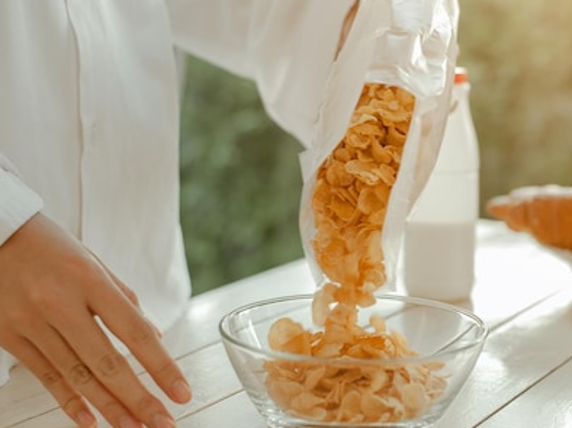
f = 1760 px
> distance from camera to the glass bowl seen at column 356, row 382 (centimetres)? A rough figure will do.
100
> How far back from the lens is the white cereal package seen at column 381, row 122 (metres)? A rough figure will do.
1.03
